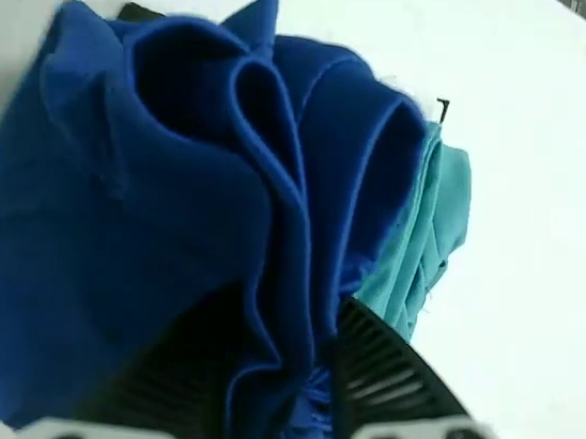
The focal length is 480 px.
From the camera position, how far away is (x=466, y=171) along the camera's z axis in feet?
0.703

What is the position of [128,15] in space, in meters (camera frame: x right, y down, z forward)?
(-0.078, -0.097, 0.234)

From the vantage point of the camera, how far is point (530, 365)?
0.323 meters

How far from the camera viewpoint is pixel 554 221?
33.1 cm

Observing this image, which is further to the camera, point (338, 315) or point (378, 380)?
point (338, 315)

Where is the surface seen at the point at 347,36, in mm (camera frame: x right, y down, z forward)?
(32, -107, 283)

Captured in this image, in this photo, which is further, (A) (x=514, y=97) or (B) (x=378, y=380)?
(A) (x=514, y=97)

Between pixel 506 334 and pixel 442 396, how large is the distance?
0.852 ft

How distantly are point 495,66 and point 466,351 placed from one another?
0.187 m

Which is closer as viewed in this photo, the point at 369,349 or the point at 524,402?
the point at 369,349

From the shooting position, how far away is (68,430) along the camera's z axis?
0.246 ft

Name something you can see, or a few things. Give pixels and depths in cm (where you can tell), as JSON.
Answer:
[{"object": "blue shirt", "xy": [167, 182]}, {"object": "teal shirt", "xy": [428, 236], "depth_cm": 20.5}]

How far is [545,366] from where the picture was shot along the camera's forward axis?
0.327 metres

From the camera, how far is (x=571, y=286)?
1.101 feet

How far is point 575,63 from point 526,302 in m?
0.172

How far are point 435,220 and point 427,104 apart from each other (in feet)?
0.385

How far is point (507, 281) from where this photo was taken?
0.317m

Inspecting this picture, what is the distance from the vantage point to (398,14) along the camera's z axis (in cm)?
29.4
